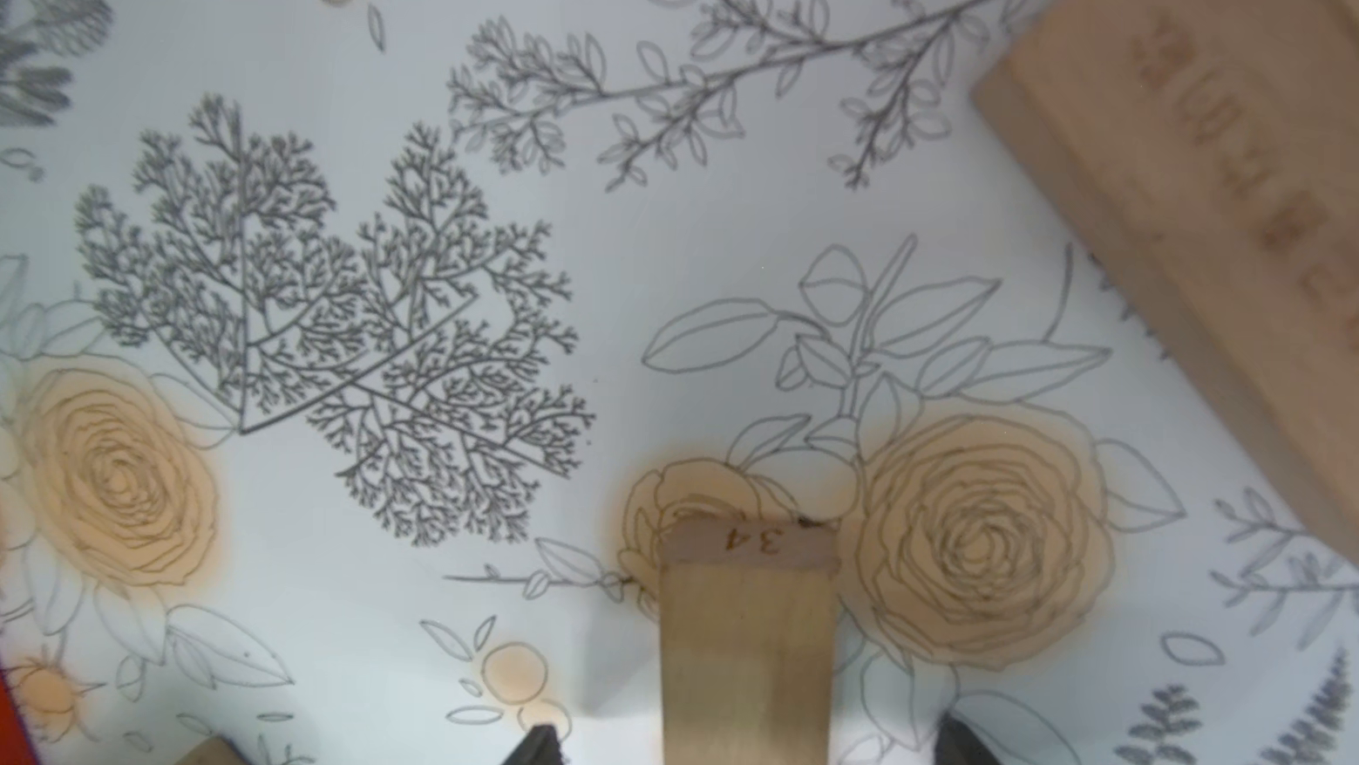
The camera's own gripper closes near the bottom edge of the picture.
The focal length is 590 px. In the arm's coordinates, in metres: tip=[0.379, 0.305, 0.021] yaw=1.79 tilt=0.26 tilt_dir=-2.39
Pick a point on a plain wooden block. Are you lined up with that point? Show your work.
Plain wooden block: pixel (747, 619)
Where the gripper would land: (744, 755)
Error right in the picture: about 0.001 m
Error up in the picture: about 0.027 m
Picture right, in the arm's axes = (cos(yaw), sin(yaw)) = (cos(1.79), sin(1.79)) = (-0.217, 0.976)
Picture up, in the arm's axes = (-sin(yaw), cos(yaw)) = (-0.976, -0.217)
Move = error right * picture right + error up * picture up = 0.001 * (-0.217, 0.976) + 0.027 * (-0.976, -0.217) = (-0.027, -0.005) m
Goal = tip + move = (0.379, 0.305) + (-0.027, -0.005) = (0.352, 0.300) m
Length of the move = sqrt((-0.027)^2 + (-0.005)^2) = 0.027 m
Lined up (within 0.02 m)? 0.027 >= 0.02, so no
